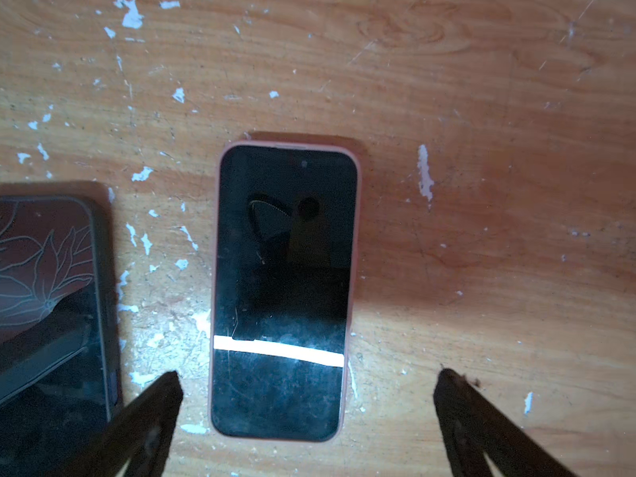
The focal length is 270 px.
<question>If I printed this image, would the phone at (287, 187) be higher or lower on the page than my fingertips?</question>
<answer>higher</answer>
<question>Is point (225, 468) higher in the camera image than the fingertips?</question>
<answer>no</answer>
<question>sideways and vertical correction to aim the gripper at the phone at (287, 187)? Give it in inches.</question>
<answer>0.4 inches left / 1.7 inches up</answer>
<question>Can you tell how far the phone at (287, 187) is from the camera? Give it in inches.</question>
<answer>about 5.5 inches</answer>
